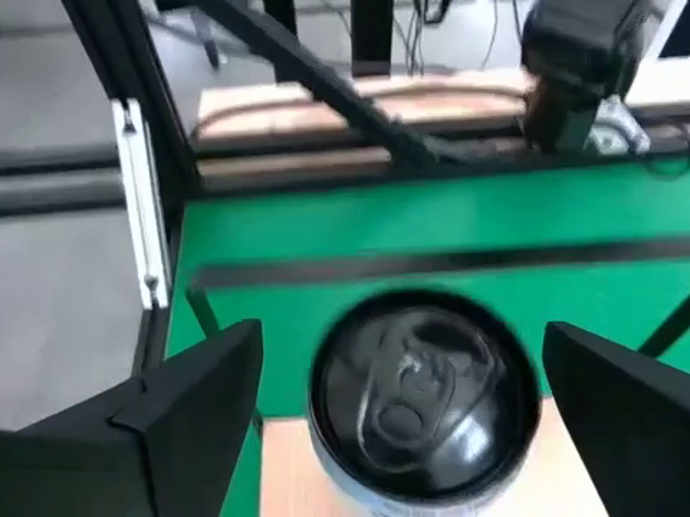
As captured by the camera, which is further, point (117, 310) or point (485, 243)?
point (117, 310)

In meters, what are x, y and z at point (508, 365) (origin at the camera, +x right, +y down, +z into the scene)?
(0.040, 0.026, 0.113)

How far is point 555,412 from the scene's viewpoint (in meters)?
0.264

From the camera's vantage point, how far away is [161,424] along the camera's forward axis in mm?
65

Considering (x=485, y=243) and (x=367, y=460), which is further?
(x=485, y=243)

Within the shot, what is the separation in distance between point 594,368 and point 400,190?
36.1 centimetres

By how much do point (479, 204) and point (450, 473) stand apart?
1.152 feet

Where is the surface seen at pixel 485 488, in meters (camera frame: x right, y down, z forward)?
(0.030, 0.049, 0.098)

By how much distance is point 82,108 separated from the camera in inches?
65.82

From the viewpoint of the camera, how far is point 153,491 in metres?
0.065

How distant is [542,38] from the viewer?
37.0 centimetres

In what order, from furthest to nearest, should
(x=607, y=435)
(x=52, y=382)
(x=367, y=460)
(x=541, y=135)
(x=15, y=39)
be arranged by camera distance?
(x=15, y=39) > (x=52, y=382) > (x=541, y=135) > (x=367, y=460) > (x=607, y=435)

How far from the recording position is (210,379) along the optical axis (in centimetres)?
8.0

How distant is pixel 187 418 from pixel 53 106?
6.510ft

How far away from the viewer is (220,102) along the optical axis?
48.1cm

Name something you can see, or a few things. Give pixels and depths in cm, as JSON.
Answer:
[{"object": "dark-topped can", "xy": [421, 388], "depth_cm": 11.1}]

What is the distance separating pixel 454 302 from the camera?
12.3 centimetres

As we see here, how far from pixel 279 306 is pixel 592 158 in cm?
33.0
